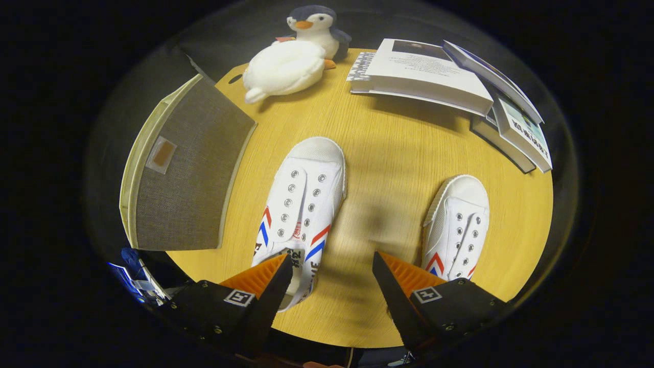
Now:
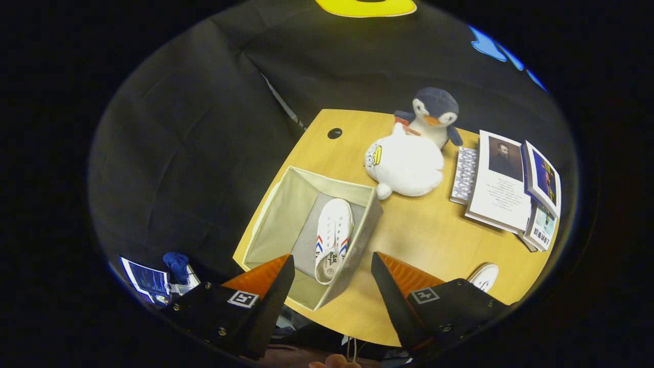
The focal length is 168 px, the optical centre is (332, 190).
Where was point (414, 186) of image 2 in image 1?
[283, 75]
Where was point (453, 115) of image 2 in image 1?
[326, 16]
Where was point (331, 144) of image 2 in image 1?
[229, 87]
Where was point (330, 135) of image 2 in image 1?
[230, 81]
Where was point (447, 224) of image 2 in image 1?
[351, 118]
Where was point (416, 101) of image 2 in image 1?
[288, 18]
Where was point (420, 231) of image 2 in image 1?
[308, 132]
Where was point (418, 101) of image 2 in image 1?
[290, 18]
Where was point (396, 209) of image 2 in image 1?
[276, 116]
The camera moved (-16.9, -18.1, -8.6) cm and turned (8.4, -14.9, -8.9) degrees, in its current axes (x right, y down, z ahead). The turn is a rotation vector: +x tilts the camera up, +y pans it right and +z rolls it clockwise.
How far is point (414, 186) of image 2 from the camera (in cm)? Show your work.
In image 1: (283, 75)
Lens distortion: too large to triangulate
Depth ≈ 33.5 cm
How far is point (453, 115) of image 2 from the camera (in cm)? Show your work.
In image 1: (326, 16)
Lens distortion: too large to triangulate
Depth ≈ 25.0 cm
